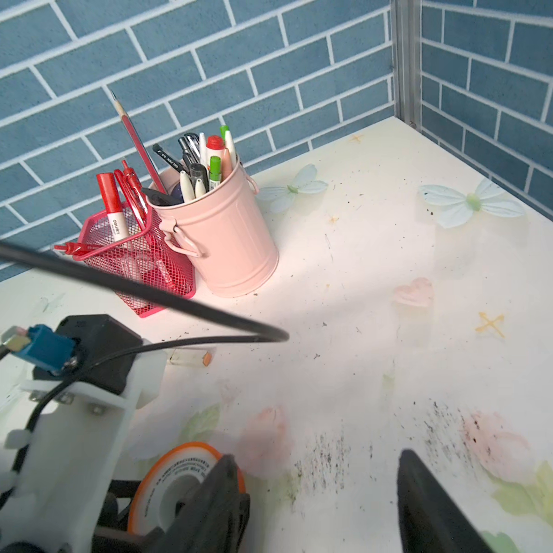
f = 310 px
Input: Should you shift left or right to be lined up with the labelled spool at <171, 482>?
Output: left
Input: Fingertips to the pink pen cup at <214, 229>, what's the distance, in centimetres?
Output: about 23.7 centimetres
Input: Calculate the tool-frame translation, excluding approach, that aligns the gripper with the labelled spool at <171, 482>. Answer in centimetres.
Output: left 9.0 centimetres / down 10.7 centimetres
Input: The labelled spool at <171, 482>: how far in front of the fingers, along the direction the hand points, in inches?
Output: about 2.5 inches
